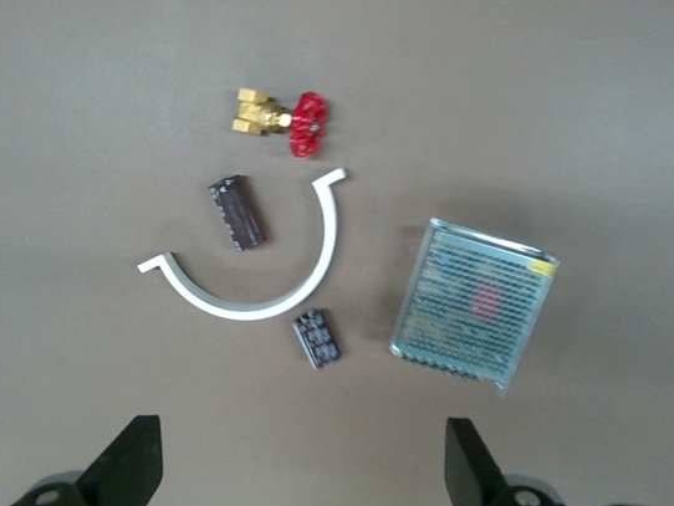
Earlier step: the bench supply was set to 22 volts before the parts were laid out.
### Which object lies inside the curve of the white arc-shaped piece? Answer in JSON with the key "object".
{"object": "a dark cylinder"}

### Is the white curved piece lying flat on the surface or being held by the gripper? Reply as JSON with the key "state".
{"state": "lying flat on the surface"}

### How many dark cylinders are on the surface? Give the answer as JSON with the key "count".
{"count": 2}

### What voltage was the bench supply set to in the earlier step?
The bench supply was set to 22 volts.

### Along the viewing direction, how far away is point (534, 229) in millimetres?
424

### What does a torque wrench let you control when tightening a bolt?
How much turning force is applied

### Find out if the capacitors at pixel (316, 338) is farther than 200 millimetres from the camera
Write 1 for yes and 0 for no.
1

